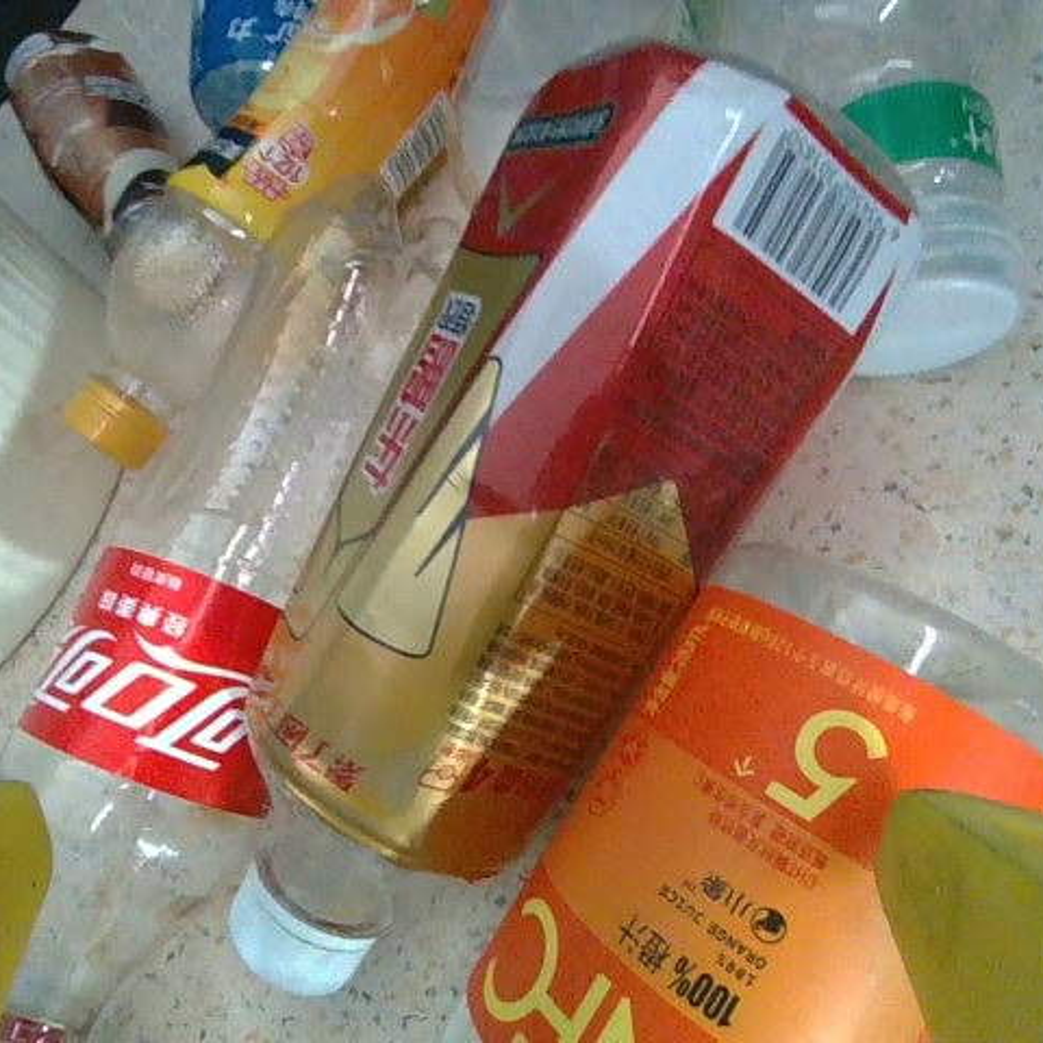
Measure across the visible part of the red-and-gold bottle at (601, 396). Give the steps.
Actual size ≈ 17.8 cm
Edges: (283, 983), (775, 78)
Size in pixels = sqrt((775 - 283)^2 + (983 - 78)^2) = 1030 px
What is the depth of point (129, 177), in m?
0.333
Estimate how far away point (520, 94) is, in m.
0.206
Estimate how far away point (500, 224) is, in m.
0.147
